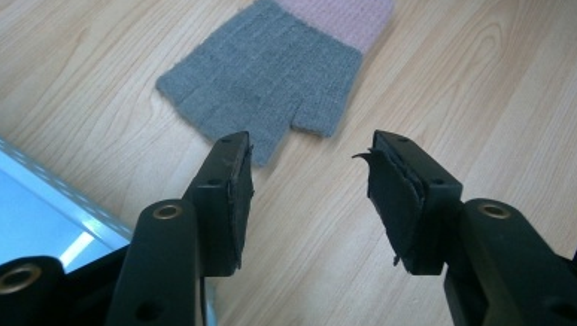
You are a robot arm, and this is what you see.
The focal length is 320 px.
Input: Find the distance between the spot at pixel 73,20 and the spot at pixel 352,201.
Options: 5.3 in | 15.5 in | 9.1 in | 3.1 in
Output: 9.1 in
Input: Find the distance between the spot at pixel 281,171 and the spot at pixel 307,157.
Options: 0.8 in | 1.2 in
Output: 0.8 in
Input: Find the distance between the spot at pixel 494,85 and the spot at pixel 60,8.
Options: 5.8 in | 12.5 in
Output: 12.5 in
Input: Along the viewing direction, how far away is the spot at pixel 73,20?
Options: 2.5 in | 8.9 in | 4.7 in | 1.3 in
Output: 8.9 in
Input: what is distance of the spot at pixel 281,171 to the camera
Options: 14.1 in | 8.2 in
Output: 8.2 in
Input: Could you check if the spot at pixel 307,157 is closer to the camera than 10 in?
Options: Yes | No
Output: Yes
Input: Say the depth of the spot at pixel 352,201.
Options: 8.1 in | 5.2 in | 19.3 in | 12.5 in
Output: 8.1 in
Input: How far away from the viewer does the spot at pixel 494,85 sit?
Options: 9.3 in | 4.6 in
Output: 9.3 in
